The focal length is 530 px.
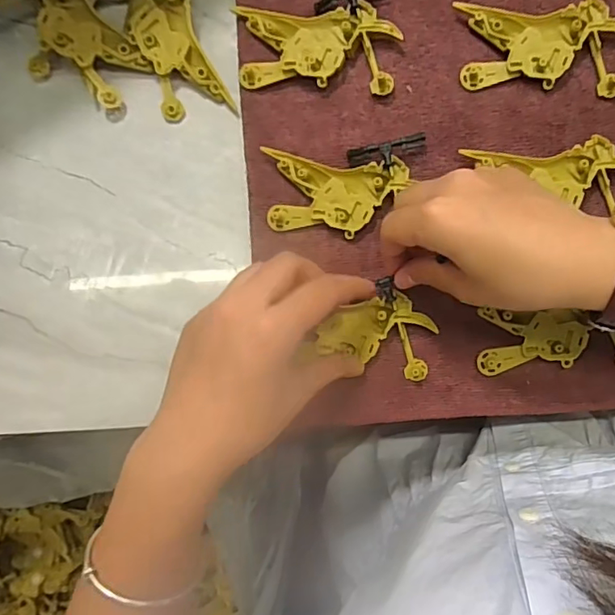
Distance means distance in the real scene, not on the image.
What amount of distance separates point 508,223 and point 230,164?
20.0 centimetres

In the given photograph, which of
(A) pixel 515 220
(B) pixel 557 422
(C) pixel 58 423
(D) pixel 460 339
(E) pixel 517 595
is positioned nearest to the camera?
(E) pixel 517 595

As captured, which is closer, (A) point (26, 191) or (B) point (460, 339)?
(B) point (460, 339)

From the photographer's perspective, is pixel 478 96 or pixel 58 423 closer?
pixel 478 96

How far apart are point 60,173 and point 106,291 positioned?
84 millimetres

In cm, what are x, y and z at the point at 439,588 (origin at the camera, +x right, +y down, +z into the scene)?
(5.9, 12.6, 22.1)

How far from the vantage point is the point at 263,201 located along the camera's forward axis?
1.164 ft

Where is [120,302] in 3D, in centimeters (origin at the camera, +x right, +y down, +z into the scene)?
(-11.7, -0.1, 38.3)

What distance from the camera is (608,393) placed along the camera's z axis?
294 mm

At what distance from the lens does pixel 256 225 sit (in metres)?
0.36

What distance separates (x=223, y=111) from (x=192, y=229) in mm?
78

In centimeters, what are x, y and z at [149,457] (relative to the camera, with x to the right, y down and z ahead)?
(-7.3, 7.4, 27.4)

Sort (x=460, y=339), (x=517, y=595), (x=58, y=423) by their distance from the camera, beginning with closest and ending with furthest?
1. (x=517, y=595)
2. (x=460, y=339)
3. (x=58, y=423)

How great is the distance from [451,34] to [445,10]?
0.048ft

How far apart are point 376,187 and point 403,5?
0.12m

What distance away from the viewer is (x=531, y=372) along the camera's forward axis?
0.30 metres

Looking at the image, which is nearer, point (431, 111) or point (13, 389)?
point (431, 111)

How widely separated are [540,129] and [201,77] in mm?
215

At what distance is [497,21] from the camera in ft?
1.03

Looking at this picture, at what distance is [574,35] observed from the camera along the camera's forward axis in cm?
30.7

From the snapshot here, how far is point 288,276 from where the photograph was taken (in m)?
0.29

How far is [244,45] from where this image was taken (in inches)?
14.02

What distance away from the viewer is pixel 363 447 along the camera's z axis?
0.48 meters
